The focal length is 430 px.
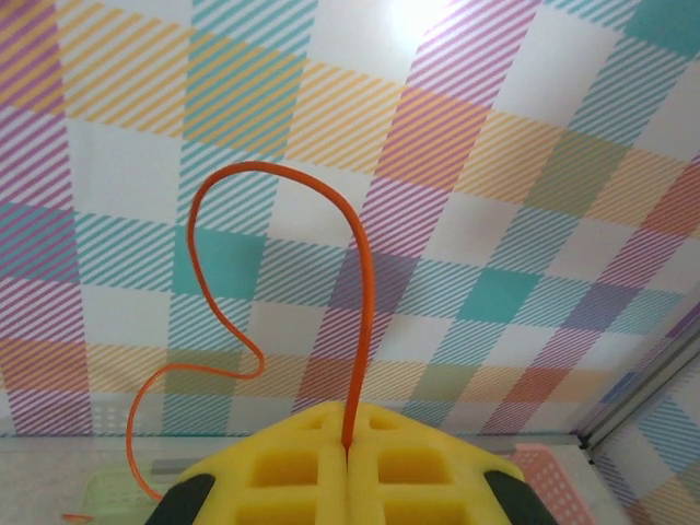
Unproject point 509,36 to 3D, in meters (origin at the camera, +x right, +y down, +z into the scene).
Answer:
(0.139, -0.191, 0.357)

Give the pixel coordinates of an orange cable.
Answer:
(364, 287)

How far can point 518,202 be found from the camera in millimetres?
466

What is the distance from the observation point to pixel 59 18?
29.6 cm

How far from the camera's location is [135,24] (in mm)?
306

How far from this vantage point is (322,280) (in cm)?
48.4

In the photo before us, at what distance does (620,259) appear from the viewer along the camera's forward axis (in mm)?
551

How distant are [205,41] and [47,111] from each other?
13.5cm

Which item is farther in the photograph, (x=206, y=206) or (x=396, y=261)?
(x=396, y=261)

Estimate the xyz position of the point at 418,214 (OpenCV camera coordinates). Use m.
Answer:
(0.078, -0.051, 0.451)

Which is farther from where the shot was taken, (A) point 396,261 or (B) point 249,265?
(A) point 396,261

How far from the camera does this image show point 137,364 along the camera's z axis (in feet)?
1.691

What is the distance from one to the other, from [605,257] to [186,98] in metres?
0.518

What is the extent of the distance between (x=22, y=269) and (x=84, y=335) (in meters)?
0.100

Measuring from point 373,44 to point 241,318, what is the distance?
0.320m

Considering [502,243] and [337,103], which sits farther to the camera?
[502,243]

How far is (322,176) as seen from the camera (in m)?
0.406

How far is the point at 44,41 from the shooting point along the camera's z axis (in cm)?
30.2
